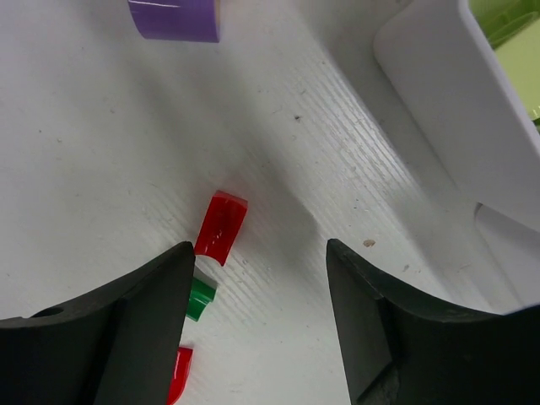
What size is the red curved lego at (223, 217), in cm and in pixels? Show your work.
True size ≈ 3.1 cm
Edge pixels: (208, 256), (233, 196)
Size in pixels = √((233 − 208)² + (256 − 196)²) = 65 px
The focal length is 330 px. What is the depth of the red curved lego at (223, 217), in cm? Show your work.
Depth = focal length × true size / size in pixels = 330 × 3.1 / 65 = 15.7 cm
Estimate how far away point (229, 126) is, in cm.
14.8
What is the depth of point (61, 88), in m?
0.14
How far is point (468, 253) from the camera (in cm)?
16.8
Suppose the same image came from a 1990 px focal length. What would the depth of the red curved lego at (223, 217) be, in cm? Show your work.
Depth = focal length × true size / size in pixels = 1990 × 3.1 / 65 = 94.9 cm
